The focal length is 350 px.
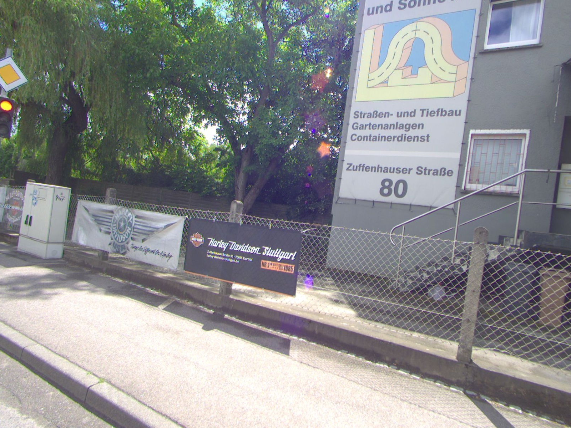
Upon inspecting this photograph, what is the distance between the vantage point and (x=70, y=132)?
59.9 ft

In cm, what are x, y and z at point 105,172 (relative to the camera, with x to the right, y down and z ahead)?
(-1025, -225, 2070)

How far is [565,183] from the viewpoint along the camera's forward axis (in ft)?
24.3

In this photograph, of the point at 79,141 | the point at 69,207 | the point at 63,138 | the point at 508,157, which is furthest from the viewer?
the point at 79,141

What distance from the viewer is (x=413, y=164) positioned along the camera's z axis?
346 inches

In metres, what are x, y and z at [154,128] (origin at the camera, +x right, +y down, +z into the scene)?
(-7.54, -4.71, 20.86)

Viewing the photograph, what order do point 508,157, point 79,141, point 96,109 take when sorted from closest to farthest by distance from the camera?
point 508,157 < point 96,109 < point 79,141

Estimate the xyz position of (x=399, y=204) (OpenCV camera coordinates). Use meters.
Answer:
(2.92, -0.22, 8.91)

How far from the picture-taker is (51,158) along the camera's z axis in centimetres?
1921

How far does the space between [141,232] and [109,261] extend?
118 centimetres

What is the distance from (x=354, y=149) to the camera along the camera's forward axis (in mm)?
9699

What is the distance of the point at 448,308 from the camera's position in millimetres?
6175

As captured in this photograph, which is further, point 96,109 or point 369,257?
point 96,109

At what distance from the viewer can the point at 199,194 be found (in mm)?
18405

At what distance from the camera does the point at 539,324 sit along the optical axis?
5645 mm

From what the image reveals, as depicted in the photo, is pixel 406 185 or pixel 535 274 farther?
pixel 406 185

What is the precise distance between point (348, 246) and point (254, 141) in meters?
7.64

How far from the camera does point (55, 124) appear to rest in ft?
59.1

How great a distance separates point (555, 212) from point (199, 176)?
15.1 m

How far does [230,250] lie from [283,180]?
1289cm

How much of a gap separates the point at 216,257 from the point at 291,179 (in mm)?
13628

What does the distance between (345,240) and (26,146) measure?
1754 centimetres

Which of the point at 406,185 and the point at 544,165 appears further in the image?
the point at 406,185
